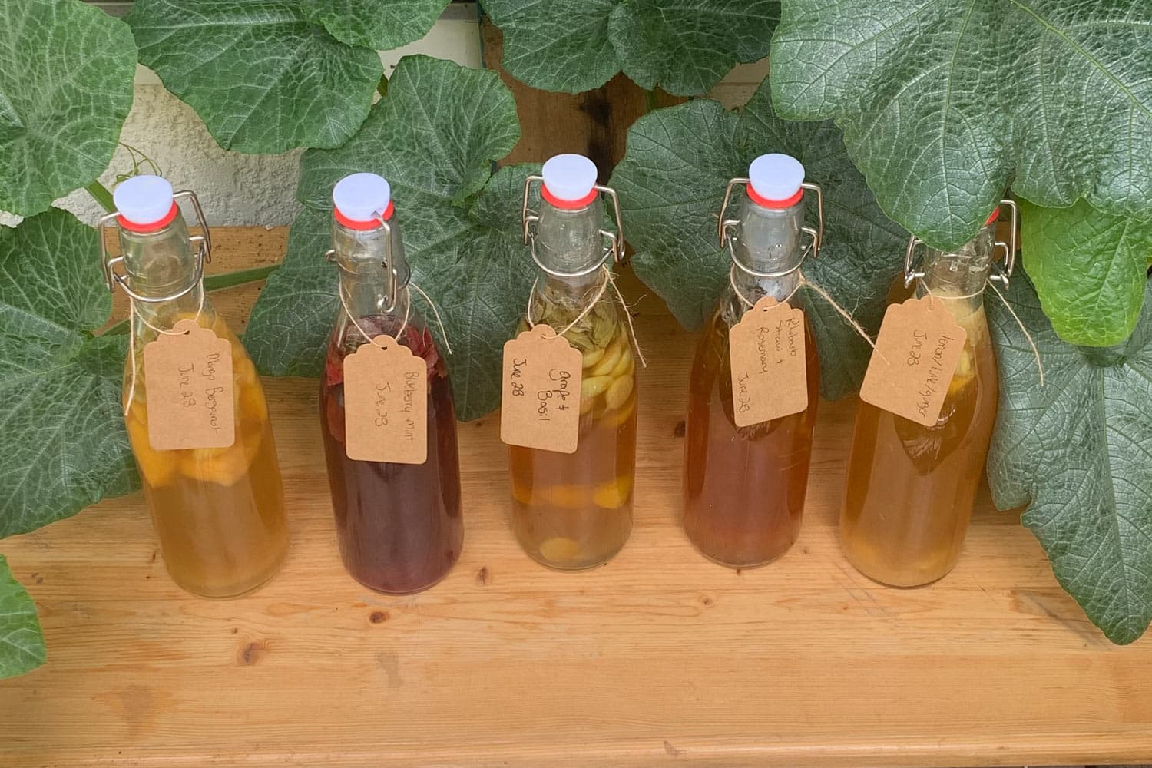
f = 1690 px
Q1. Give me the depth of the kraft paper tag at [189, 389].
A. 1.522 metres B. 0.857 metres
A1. B. 0.857 metres

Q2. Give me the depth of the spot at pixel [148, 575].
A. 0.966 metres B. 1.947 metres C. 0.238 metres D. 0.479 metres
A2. A. 0.966 metres

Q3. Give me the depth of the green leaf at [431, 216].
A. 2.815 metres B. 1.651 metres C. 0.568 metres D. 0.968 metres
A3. D. 0.968 metres

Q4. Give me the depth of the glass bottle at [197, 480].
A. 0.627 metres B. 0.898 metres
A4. B. 0.898 metres

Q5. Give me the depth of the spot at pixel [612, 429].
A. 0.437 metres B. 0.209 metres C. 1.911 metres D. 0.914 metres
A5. D. 0.914 metres

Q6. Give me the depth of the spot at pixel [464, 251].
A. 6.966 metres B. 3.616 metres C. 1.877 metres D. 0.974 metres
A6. D. 0.974 metres

